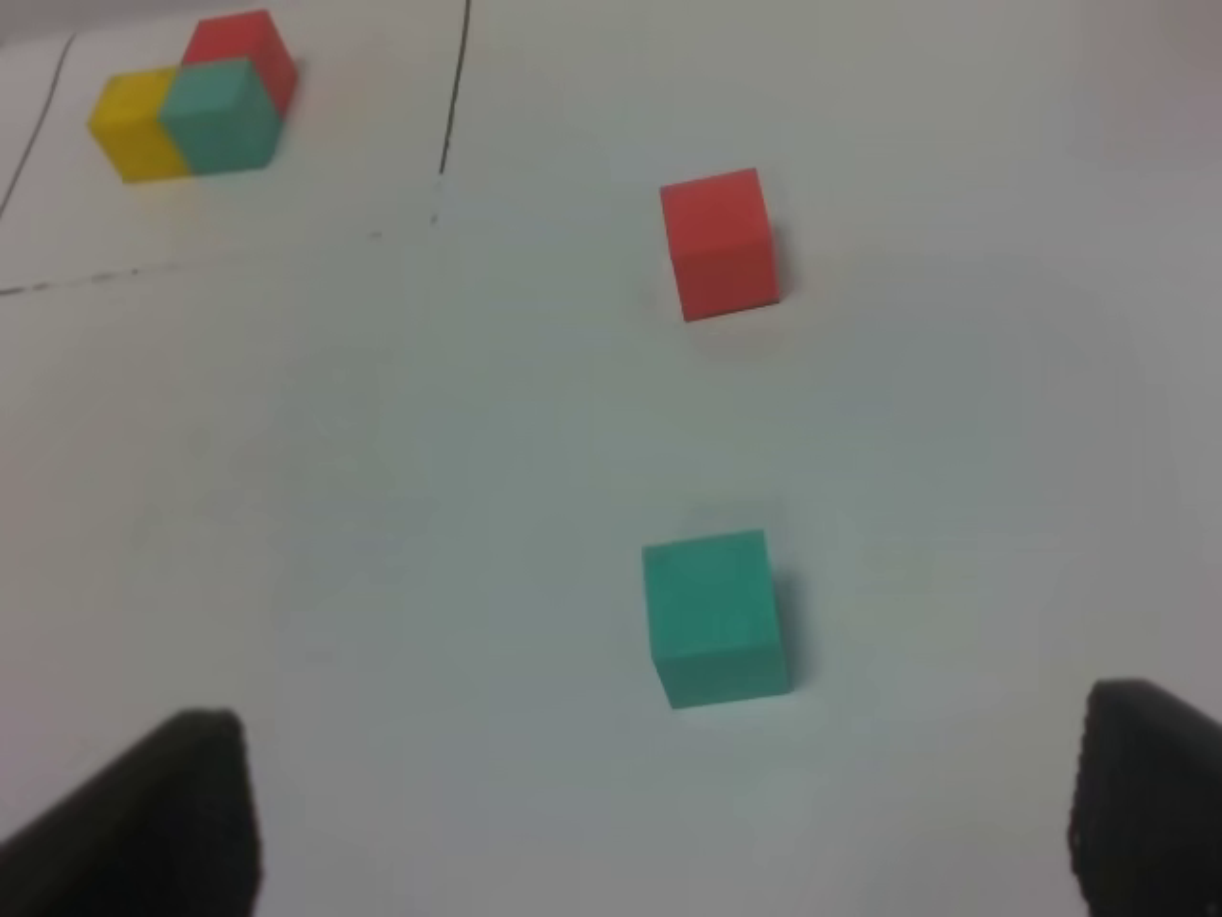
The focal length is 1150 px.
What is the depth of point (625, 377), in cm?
46.1
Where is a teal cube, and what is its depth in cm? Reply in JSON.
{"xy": [716, 618], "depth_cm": 34.9}
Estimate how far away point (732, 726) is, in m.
0.362
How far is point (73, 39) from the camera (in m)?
0.712
